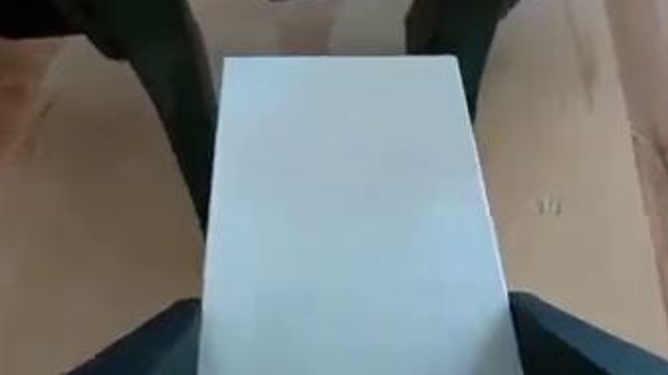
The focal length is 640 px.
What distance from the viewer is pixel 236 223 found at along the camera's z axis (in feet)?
0.342

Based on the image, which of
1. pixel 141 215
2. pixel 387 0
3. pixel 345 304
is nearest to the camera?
pixel 345 304

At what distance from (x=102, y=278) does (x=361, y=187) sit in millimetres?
90

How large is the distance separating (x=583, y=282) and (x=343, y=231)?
88 millimetres

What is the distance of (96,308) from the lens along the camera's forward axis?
161 mm

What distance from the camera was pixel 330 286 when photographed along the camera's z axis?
0.097 metres

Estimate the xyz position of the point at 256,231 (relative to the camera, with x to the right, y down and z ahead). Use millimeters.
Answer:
(-13, 7, 103)

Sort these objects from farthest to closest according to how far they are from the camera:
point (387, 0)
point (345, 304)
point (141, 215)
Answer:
point (387, 0), point (141, 215), point (345, 304)

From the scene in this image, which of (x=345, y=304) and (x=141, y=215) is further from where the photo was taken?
(x=141, y=215)

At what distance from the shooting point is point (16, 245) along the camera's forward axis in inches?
6.71

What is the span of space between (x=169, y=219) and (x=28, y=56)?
87 millimetres

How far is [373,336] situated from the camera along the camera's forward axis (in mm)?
92

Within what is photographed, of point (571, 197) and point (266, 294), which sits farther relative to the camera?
point (571, 197)

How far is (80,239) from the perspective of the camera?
6.76 inches

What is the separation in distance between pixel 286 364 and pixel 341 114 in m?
0.050

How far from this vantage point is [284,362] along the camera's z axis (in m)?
0.089

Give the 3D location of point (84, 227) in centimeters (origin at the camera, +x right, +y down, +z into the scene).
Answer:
(-6.9, 1.1, 17.4)

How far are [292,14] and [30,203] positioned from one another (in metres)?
0.110

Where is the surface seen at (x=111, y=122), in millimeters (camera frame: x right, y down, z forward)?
(-69, -20, 197)

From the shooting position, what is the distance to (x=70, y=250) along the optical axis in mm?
170

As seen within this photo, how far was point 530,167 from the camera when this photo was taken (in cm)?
18.5
